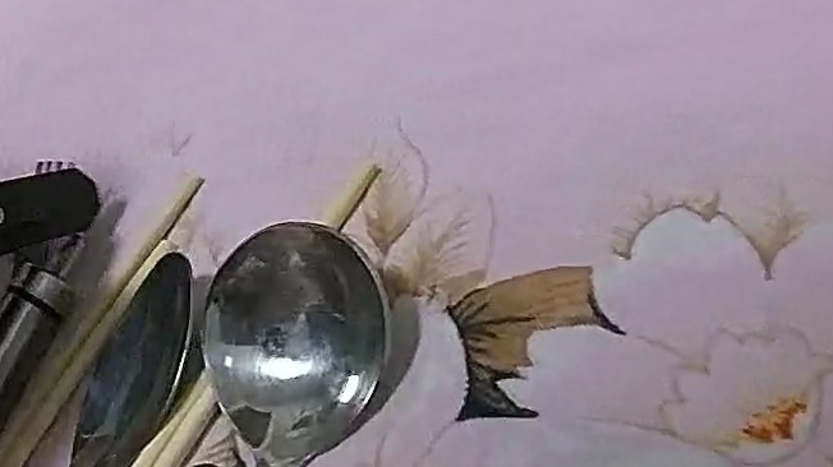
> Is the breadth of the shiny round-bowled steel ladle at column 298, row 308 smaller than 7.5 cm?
yes
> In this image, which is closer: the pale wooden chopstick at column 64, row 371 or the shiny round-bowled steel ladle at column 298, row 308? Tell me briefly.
Looks like the shiny round-bowled steel ladle.
